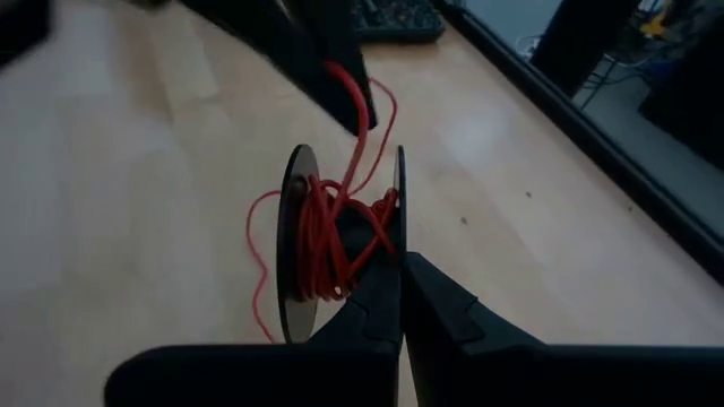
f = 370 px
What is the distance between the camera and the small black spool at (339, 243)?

about 4.3 inches

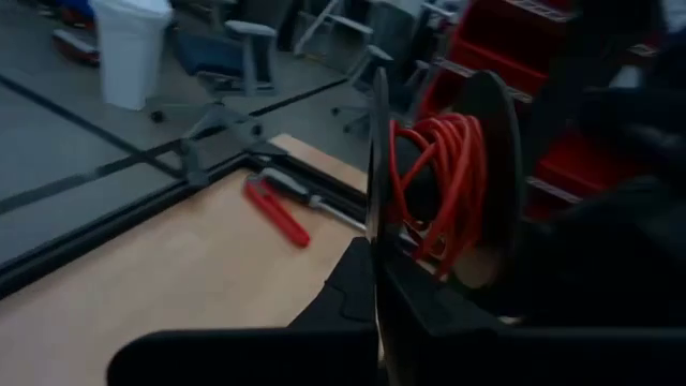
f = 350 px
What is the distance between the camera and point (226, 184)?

about 20.5 inches

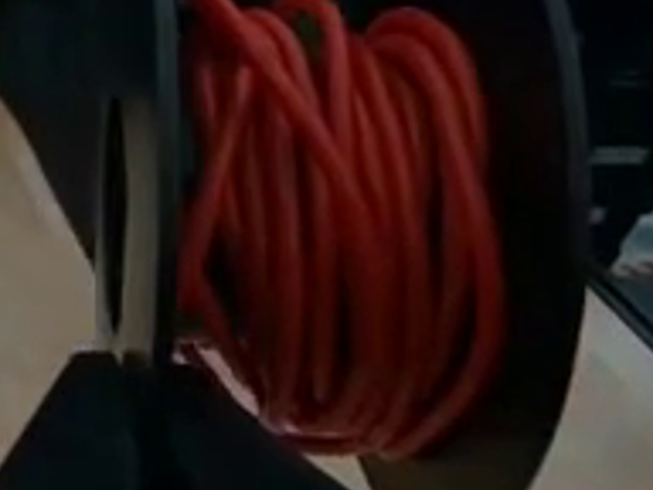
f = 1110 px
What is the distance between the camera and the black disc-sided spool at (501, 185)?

about 4.4 inches

